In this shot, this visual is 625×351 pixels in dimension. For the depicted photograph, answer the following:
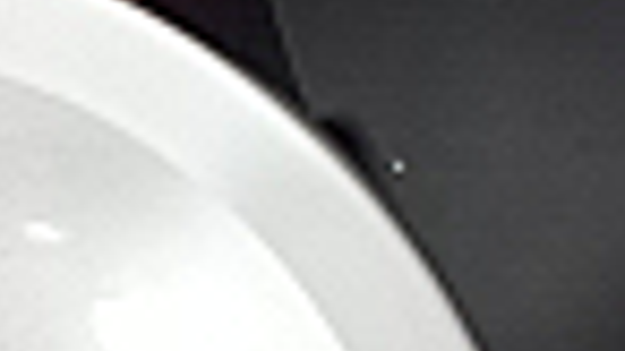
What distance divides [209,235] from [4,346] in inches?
2.02

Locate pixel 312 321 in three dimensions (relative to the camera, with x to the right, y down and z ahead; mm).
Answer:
(0, 27, 144)

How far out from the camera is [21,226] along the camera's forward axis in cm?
15.8

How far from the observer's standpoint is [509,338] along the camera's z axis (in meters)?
0.436

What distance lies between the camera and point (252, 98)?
119mm

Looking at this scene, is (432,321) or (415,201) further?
(415,201)

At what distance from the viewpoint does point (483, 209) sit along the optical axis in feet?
1.478

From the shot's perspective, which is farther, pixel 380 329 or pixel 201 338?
pixel 201 338

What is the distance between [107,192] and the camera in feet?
0.497

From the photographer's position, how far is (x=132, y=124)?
5.23 inches

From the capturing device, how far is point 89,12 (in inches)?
4.76

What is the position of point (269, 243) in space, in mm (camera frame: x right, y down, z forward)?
(-7, 12, 132)

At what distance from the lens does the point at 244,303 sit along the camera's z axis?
0.499 feet

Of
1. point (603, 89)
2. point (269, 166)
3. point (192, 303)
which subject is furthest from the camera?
point (603, 89)

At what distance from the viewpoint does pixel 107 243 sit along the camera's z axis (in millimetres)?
156

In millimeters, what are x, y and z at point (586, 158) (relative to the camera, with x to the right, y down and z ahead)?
(150, -10, 428)

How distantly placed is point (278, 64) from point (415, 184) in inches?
5.48

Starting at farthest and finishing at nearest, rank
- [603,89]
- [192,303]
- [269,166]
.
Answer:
[603,89] → [192,303] → [269,166]

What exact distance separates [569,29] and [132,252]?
0.346m

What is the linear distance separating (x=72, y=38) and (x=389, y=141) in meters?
0.363

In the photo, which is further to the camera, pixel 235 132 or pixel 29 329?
pixel 29 329

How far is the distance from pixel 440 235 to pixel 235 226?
32.7 cm

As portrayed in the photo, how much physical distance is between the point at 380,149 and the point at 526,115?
0.089 m
